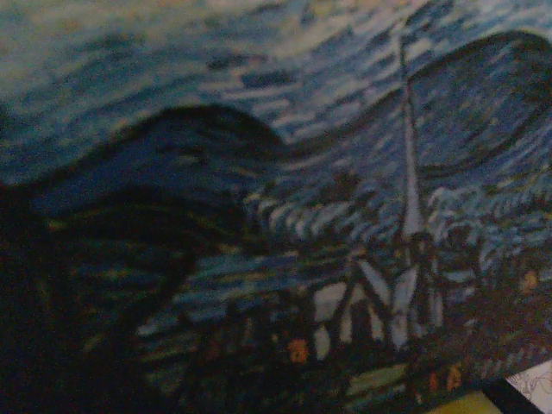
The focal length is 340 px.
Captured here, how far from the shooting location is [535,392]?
168mm
